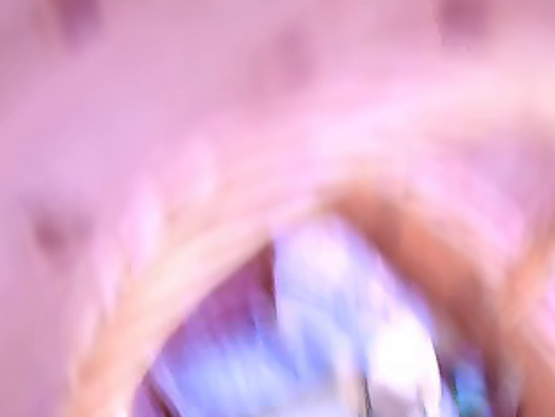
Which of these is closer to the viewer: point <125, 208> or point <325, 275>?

Point <325, 275>

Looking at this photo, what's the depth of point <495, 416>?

Approx. 34.3 cm

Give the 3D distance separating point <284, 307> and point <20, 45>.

Approx. 24.0 cm

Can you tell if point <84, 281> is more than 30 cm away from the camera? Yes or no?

Yes

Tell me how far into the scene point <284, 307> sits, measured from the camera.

Approx. 36.7 cm

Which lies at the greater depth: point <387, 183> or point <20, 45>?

Point <20, 45>

